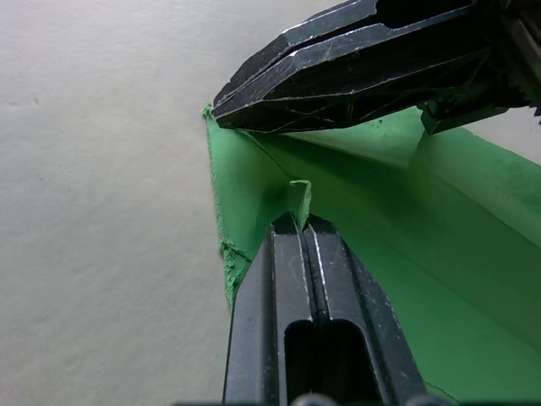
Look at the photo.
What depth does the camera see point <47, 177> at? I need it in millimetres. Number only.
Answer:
91
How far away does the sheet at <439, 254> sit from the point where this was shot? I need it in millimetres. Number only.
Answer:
109
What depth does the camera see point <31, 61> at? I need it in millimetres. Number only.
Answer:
111
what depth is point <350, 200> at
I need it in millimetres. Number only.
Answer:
111
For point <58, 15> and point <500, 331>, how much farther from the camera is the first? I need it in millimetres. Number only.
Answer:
24
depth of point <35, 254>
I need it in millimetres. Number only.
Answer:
81
